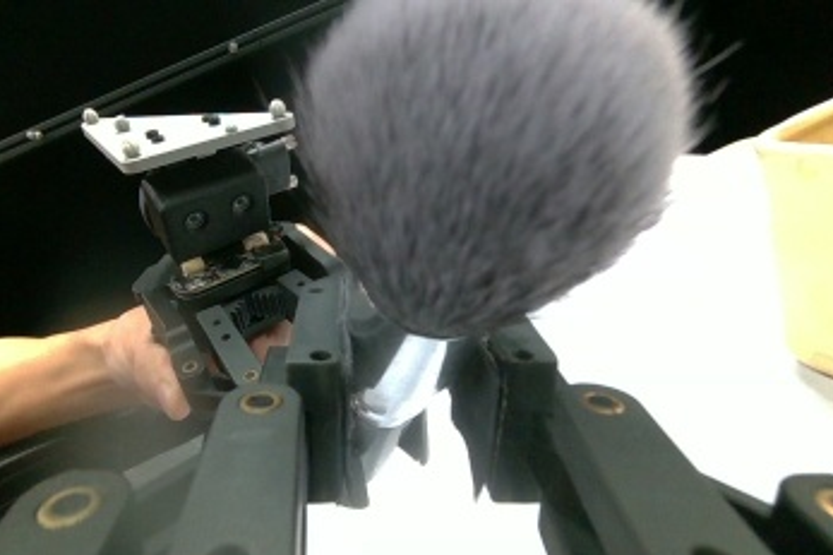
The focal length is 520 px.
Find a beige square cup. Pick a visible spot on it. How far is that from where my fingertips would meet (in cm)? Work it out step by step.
Where the fingertips would meet: pixel (393, 318), depth ≈ 11.2 cm
Beige square cup: pixel (817, 241), depth ≈ 19.3 cm
Ahead = object depth - fingertip depth = 19.3 - 11.2 = 8.1 cm
Right of the fingertips ≈ 16.4 cm
Down from the fingertips ≈ -2.4 cm
Total distance = √(ahead² + right² + down²) = √(8.1² + 16.4² + (-2.4)²) = 18.4 cm
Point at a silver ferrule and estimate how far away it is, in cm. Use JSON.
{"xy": [402, 371], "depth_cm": 8.4}
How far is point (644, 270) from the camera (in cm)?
36.7
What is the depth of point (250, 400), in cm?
7.1
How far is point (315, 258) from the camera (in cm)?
21.8
